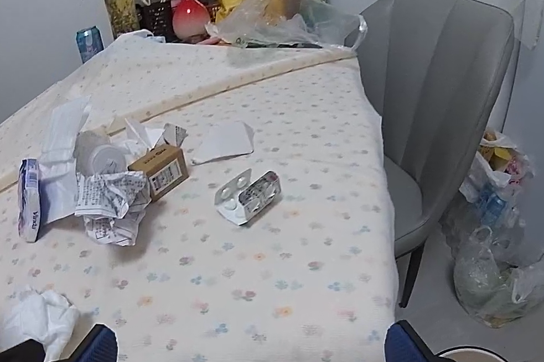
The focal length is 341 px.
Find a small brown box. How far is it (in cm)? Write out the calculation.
Location: (161, 169)
Edges: (150, 151), (175, 187)
Apparent span = √((175 − 150)² + (187 − 151)²) = 44 px
True span ≈ 4.0 cm
Depth = focal length × true span ÷ apparent span = 341 × 4.0 ÷ 44 = 31.0 cm
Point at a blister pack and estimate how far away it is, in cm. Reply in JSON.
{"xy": [250, 197], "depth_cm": 24.4}
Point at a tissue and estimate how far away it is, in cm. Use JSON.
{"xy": [40, 318], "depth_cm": 16.6}
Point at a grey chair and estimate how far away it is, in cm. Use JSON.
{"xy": [433, 81], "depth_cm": 64.4}
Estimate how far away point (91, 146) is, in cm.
24.6
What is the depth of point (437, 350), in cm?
86.2
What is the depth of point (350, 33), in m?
0.503
